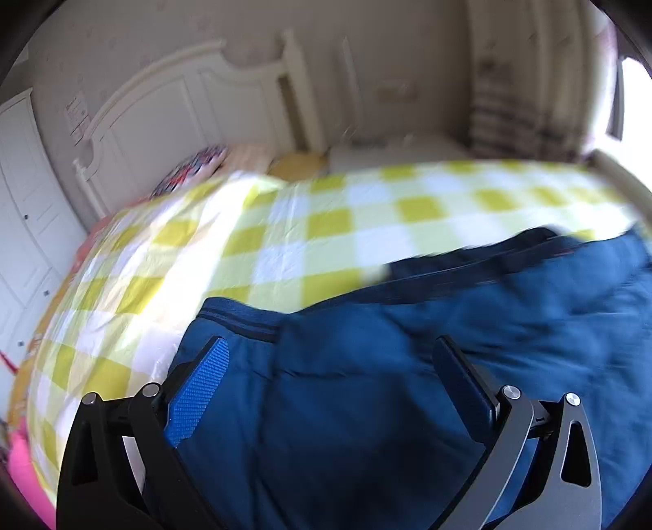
> Pick the farther one: the spot at [476, 401] or the spot at [339, 177].
spot at [339, 177]
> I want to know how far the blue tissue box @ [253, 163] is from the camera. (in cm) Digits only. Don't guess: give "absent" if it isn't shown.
absent
> Find a yellow-and-white checked cover and give the pixel. Don't guess: give "absent" if it isn't shown.
[285, 228]
